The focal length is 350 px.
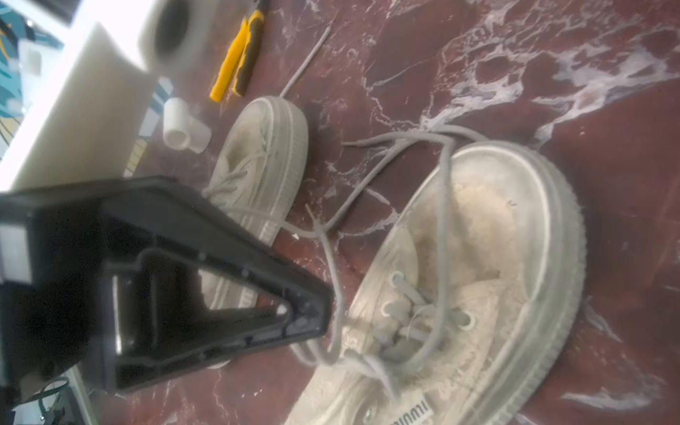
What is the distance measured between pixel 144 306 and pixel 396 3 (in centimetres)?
34.7

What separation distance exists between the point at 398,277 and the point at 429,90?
0.541 ft

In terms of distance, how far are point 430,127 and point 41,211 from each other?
24.9 centimetres

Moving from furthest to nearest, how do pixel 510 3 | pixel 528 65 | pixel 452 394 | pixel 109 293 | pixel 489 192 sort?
pixel 510 3 > pixel 528 65 > pixel 489 192 > pixel 452 394 > pixel 109 293

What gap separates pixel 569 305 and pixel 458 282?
0.050 meters

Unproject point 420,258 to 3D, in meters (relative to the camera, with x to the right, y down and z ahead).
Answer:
(0.044, 0.024, 0.196)

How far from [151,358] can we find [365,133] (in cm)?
24.9

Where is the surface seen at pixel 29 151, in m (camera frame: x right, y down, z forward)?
(-0.097, -0.017, 0.108)

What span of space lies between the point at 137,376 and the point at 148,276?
3.4 cm

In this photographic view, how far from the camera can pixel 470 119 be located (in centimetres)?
26.4

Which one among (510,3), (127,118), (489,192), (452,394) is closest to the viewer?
(127,118)

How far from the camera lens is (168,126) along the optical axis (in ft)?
1.511

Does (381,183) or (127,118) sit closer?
(127,118)

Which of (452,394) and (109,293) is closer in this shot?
(109,293)

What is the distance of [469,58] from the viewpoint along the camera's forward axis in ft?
0.934

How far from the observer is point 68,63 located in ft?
0.352

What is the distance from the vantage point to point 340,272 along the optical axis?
0.279 m

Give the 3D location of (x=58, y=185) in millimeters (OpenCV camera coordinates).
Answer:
(-98, -8, 120)

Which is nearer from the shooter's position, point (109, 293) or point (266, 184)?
point (109, 293)

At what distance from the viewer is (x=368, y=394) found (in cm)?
15.7

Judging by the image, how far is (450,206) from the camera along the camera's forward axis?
19.6 cm

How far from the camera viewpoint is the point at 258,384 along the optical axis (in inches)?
11.18

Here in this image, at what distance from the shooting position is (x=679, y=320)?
0.526 feet
